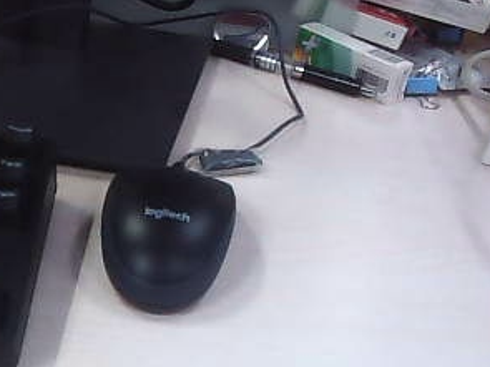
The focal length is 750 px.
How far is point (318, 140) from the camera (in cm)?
48.4
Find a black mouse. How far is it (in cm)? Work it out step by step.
Position in the image: (168, 234)
Endpoints: (101, 221), (227, 257)
Span in the image = √((227 - 101)² + (257 - 221)²) = 131 px
True span ≈ 5.9 cm
Distance = focal length · true span / span in the image = 750 · 5.9 / 131 = 33.8 cm
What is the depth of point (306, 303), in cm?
34.6
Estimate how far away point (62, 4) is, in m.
0.512
